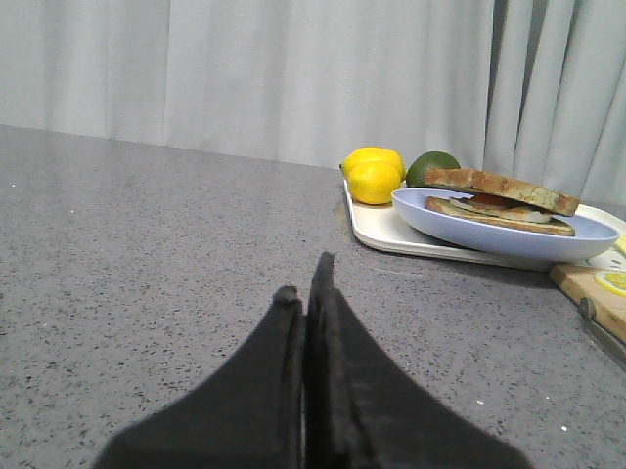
How far back from the lens is the plate at column 504, row 234?
16.5 inches

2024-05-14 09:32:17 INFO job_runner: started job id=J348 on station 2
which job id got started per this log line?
The job id is J348.

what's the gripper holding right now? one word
Nothing

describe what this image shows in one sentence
A dark gripper points over a speckled grey countertop toward a sandwich on a light blue plate, with a white board, a yellow lemon-like fruit and a dark green round item near a pale curtain.

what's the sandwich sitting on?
The sandwich is on a light blue plate.

